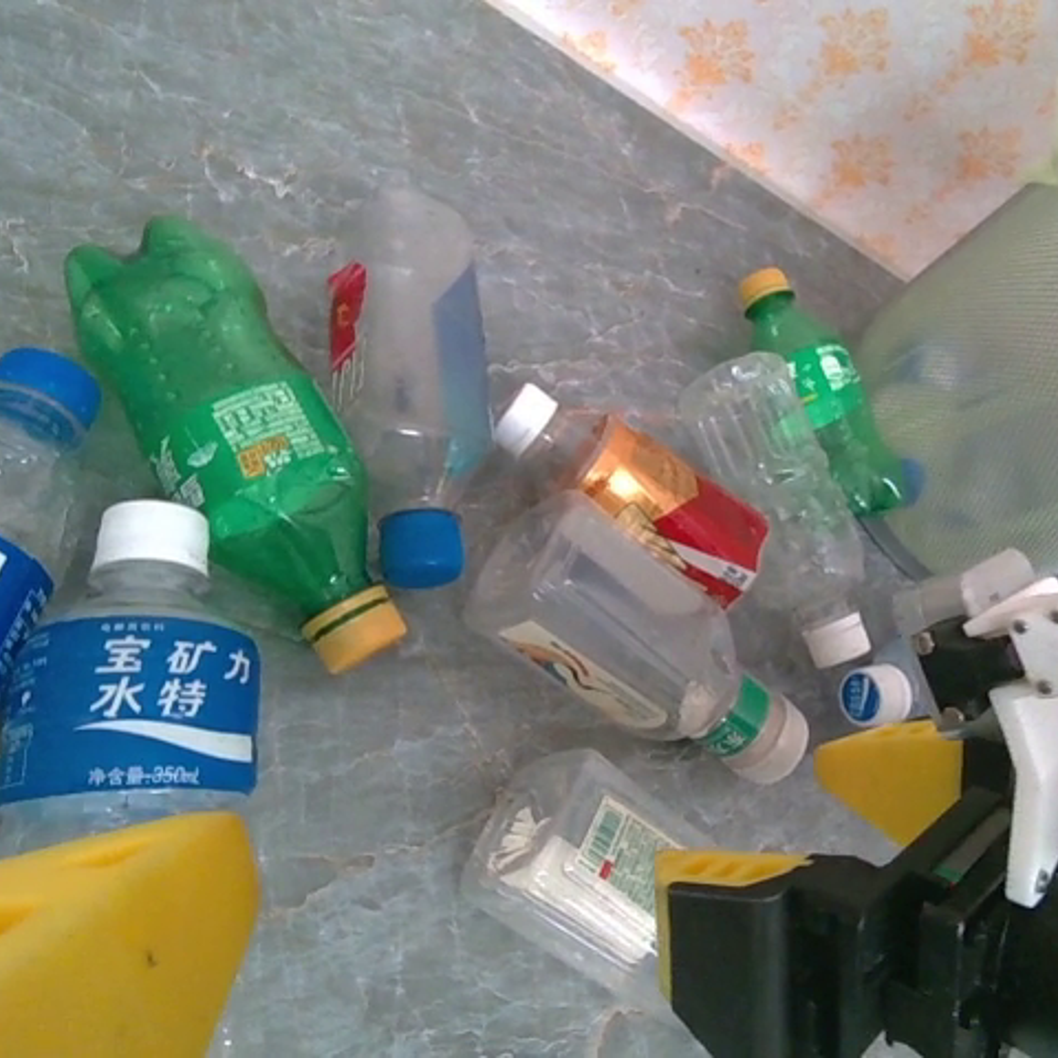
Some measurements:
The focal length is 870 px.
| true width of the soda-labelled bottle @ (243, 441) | 6 centimeters |
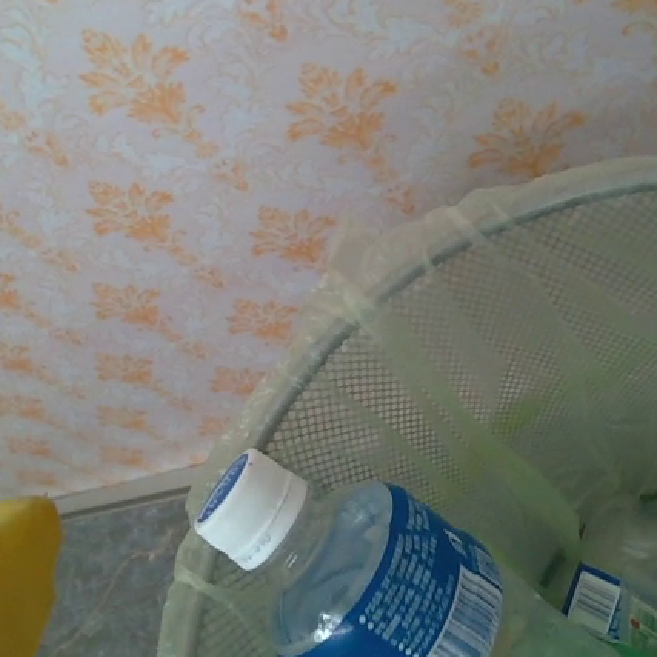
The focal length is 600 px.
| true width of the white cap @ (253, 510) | 3 centimeters |
